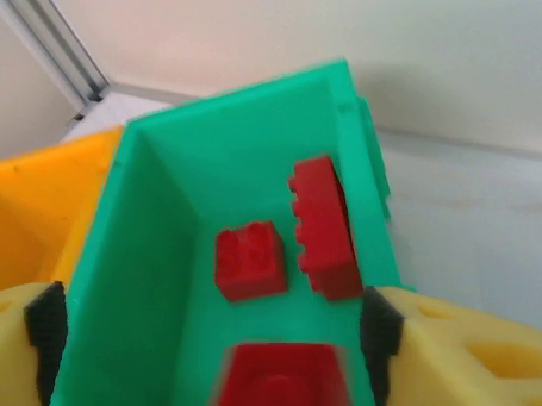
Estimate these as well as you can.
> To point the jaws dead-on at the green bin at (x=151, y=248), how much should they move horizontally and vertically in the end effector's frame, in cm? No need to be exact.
Left 3 cm / down 8 cm
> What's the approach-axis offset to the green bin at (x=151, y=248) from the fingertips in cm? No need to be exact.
11 cm
